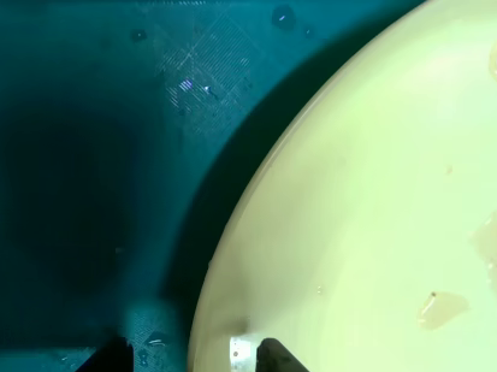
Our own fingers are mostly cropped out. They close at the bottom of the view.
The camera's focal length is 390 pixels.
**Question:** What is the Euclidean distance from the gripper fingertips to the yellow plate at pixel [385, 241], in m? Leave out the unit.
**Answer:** 0.061

